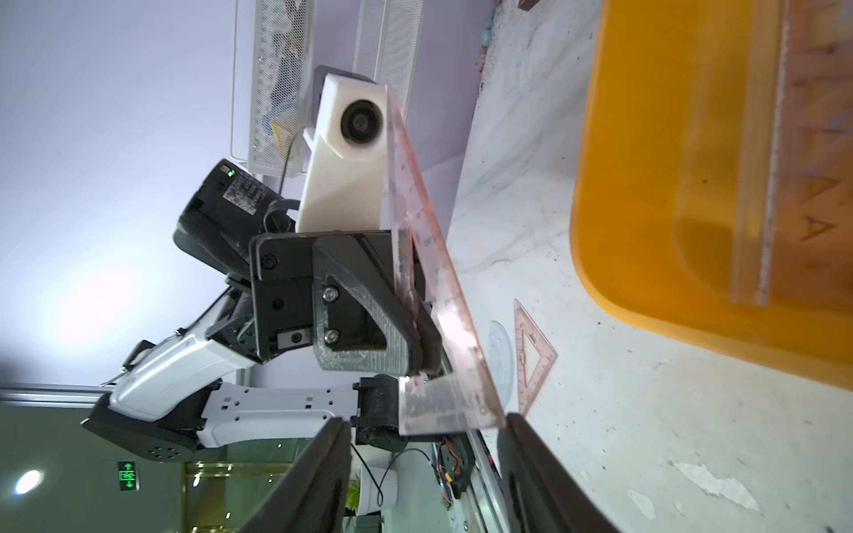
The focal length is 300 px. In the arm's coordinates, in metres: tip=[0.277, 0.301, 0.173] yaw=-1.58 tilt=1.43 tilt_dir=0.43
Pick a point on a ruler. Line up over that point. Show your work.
Ruler: at (528, 330)
Spot straight below the gripper: (765, 456)
Offset right in the picture ≈ -0.141 m
Offset up in the picture ≈ 0.119 m
Picture right, in the arm's axes = (cos(yaw), sin(yaw)) = (cos(-1.58), sin(-1.58)) = (-0.009, -1.000)
Picture up, in the arm's axes = (-sin(yaw), cos(yaw)) = (1.000, -0.009)
Move = offset right × picture right + offset up × picture up = -0.141 × (-0.009, -1.000) + 0.119 × (1.000, -0.009) = (0.120, 0.140) m
New position = tip + move = (0.277, 0.301) + (0.120, 0.140) = (0.397, 0.441) m
Distance to move = √(0.120² + 0.140²) = 0.184 m
Lined up already (within 0.02 m)? 0.184 ≥ 0.02, so no
